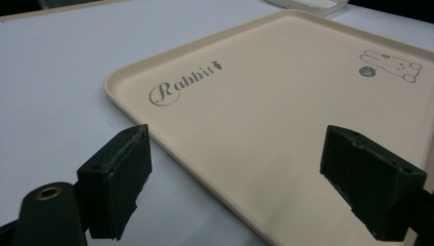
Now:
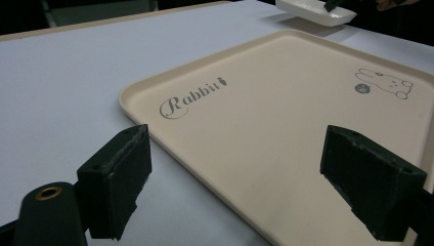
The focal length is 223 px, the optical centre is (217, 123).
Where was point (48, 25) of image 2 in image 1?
[40, 7]
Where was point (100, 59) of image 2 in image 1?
[87, 43]
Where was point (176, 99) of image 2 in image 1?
[167, 85]
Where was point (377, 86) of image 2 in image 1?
[383, 69]
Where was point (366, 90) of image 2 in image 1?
[372, 74]
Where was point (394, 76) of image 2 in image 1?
[402, 58]
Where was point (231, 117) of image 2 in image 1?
[226, 103]
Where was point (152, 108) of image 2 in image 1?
[140, 94]
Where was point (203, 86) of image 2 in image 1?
[196, 71]
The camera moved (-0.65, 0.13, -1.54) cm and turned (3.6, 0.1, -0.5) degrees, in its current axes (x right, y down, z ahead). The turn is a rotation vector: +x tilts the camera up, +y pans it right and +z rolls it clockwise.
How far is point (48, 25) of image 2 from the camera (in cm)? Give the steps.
Match in image 1: (40, 7)
Lens distortion: small
Corrected for the turn = (40, 7) rotated by (-3.6, -0.1, 0.5) degrees = (46, 23)
Parallax in x = 46 - 48 = -2 px, too small to triangulate
Depth by eye ≈ 136.6 cm
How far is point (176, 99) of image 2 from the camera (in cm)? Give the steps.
Match in image 1: (167, 85)
Lens distortion: small
Corrected for the turn = (167, 85) rotated by (-3.6, -0.1, 0.5) degrees = (167, 99)
Parallax in x = 167 - 176 = -9 px, too small to triangulate
Depth by eye ≈ 24.9 cm
